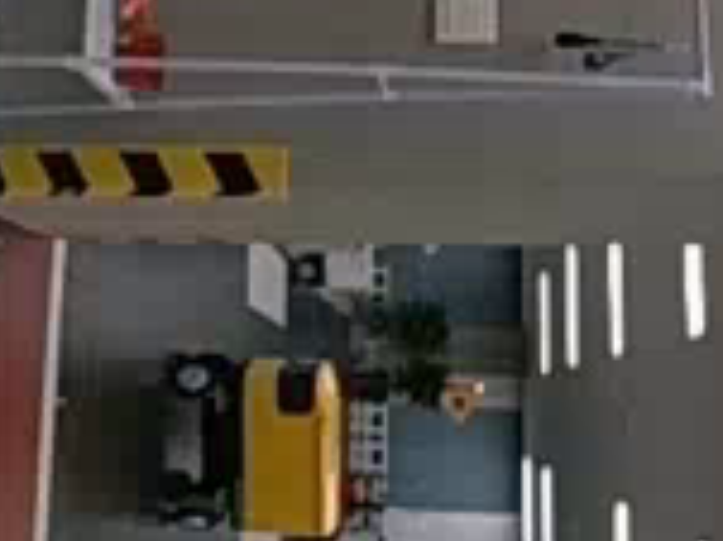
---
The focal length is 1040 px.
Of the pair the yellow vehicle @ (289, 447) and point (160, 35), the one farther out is the yellow vehicle @ (289, 447).
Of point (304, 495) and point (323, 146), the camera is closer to point (323, 146).
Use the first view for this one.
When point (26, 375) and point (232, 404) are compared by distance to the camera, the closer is point (26, 375).
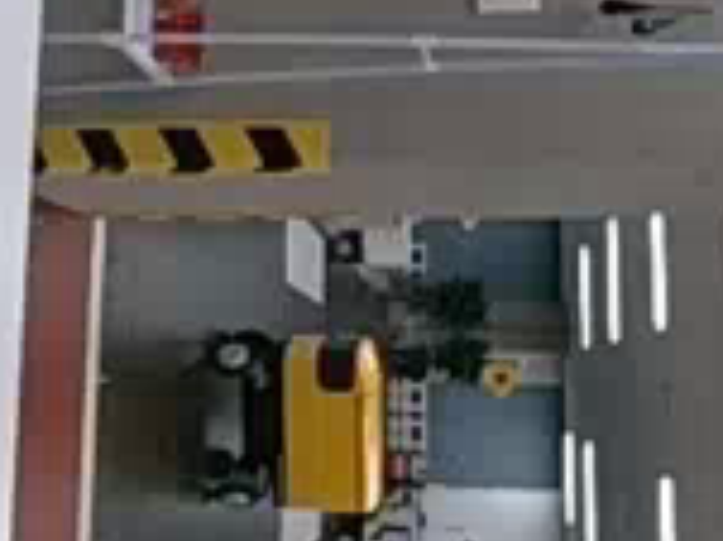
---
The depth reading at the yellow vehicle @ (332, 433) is 458 centimeters.
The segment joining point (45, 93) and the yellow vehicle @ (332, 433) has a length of 269 centimeters.
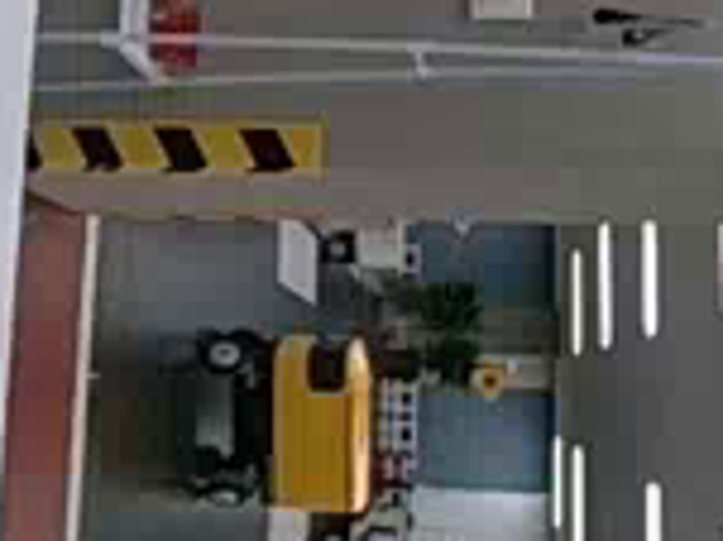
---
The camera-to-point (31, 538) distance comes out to 273 centimeters.
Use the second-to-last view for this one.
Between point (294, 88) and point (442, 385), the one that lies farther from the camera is point (442, 385).
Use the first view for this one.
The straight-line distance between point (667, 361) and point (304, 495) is 362 centimeters.
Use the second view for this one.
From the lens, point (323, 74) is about 208 centimeters away.
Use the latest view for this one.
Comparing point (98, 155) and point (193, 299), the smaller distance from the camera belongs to point (98, 155).
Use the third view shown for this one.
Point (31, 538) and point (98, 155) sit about 113 centimeters from each other.
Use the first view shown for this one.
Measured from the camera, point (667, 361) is 734 centimeters away.
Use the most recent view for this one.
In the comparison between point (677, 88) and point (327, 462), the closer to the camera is point (677, 88).
